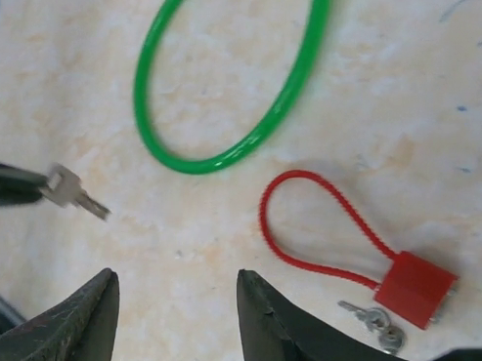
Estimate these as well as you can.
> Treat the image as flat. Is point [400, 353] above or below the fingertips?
In the image, point [400, 353] is below the fingertips.
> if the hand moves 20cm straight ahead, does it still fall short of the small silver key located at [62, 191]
No
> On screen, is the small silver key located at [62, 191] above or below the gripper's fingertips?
In the 2D image, the small silver key located at [62, 191] is above the gripper's fingertips.
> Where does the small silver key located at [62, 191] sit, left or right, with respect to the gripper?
I'd say left.
